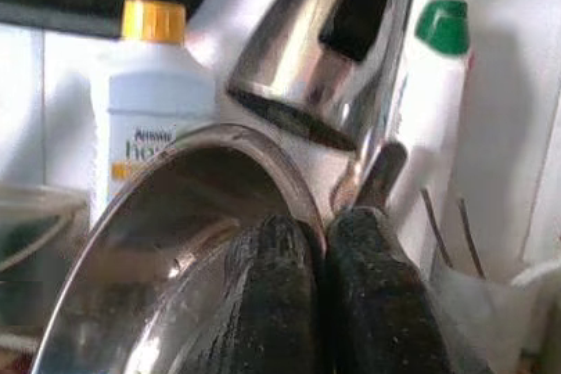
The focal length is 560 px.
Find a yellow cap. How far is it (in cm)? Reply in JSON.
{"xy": [148, 20], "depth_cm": 34.2}
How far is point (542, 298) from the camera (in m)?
0.38
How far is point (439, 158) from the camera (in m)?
0.34
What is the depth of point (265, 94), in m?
0.18
